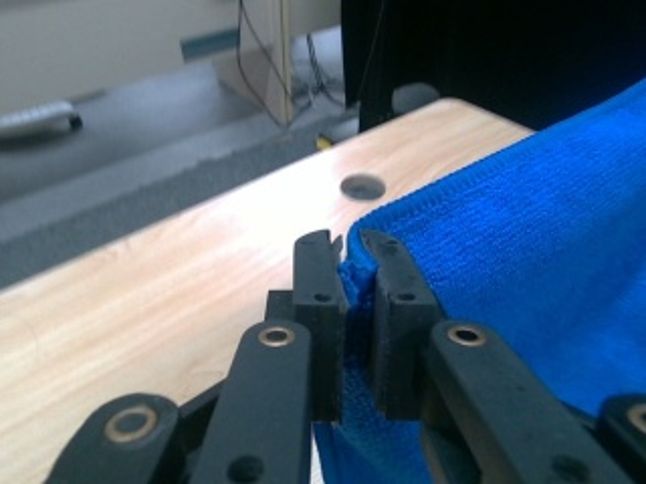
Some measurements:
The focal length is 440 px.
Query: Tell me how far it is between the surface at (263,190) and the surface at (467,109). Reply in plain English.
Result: It's about 323 millimetres.
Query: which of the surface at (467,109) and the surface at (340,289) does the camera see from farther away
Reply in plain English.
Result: That would be the surface at (467,109).
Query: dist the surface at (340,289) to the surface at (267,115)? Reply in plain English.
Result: That's roughly 1804 millimetres.
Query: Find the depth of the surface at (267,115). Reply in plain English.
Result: Close to 1797 millimetres.
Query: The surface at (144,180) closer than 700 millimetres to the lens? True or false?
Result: False
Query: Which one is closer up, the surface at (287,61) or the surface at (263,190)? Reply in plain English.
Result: That's the surface at (263,190).
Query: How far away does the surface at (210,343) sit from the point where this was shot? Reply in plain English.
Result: About 332 millimetres.
